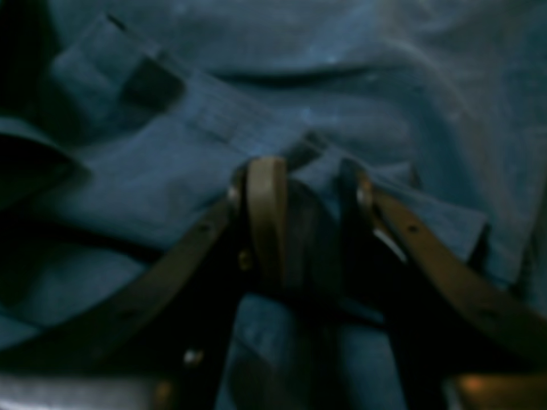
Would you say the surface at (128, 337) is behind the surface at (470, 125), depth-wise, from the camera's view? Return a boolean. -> False
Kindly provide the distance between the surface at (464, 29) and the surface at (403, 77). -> Looks like 3.8 cm.
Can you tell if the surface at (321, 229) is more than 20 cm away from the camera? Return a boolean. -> False
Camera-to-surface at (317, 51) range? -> The depth is 11.7 cm.
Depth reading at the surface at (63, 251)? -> Its depth is about 12.2 cm.
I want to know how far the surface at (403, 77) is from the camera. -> 10.8 cm, roughly.
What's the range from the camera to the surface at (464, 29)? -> The depth is 11.5 cm.
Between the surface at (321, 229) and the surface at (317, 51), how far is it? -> Roughly 6.8 cm in a straight line.
